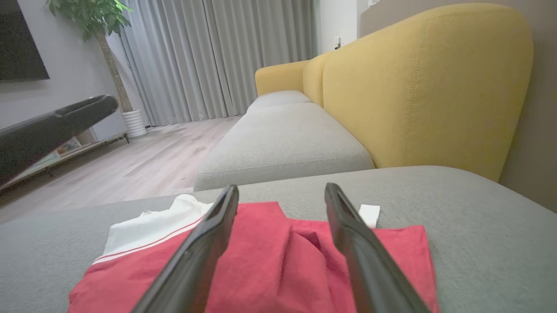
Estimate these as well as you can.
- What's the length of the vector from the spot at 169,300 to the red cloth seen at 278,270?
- around 115 millimeters
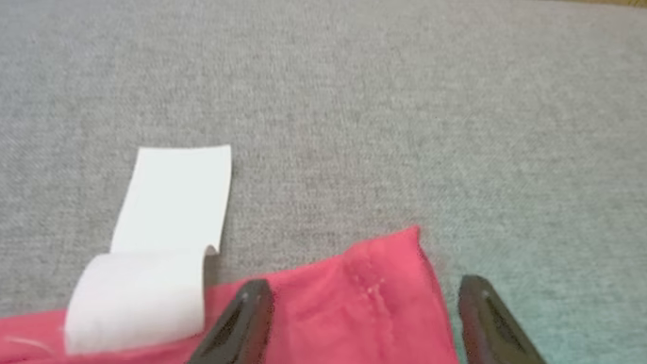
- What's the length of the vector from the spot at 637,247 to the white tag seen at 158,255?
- around 125 millimeters
